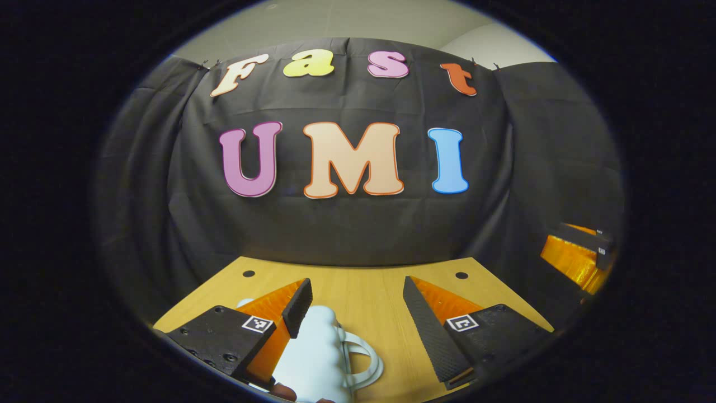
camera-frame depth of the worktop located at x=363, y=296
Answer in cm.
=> 47.5 centimeters.
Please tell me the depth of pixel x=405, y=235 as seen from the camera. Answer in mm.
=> 634 millimeters.
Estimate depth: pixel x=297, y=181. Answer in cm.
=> 56.6 centimeters.
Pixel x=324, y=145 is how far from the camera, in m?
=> 0.544 meters.
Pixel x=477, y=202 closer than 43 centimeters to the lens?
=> No.
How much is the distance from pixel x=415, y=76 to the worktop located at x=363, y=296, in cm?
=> 90.6 centimeters.
